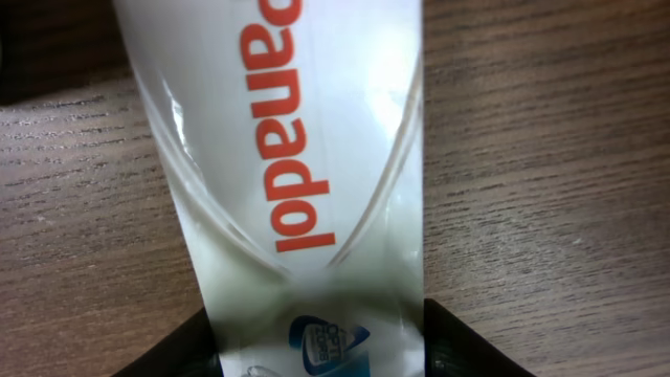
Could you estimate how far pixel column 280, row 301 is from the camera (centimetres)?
6.8 cm.
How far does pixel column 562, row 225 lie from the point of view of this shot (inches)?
4.0 in.
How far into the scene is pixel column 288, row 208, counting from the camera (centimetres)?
6.2 cm.
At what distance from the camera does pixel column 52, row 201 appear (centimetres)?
9.0 cm.
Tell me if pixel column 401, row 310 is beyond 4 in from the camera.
Nope.
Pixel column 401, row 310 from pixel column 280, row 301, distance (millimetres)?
26 mm.
